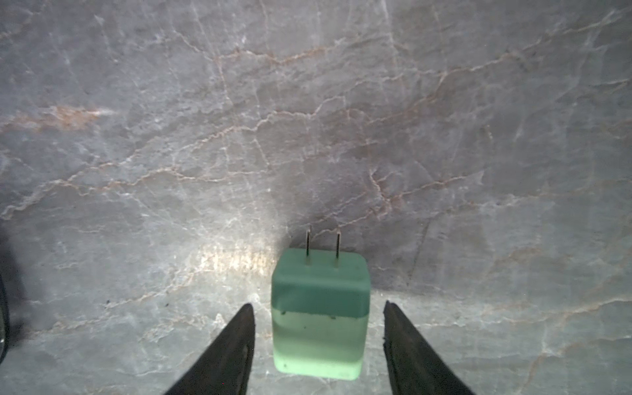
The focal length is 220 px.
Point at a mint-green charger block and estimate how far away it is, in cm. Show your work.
Pixel: (321, 284)
Edges: (271, 309), (368, 317)
Size in pixels = √((368 − 271)² + (317 − 309)²) = 97 px
Physical size ≈ 4.1 cm
Distance = focal length × physical size / size in pixels = 220 × 4.1 / 97 = 9.3 cm
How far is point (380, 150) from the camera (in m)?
0.103
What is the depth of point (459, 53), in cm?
9.3
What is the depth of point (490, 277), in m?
0.111
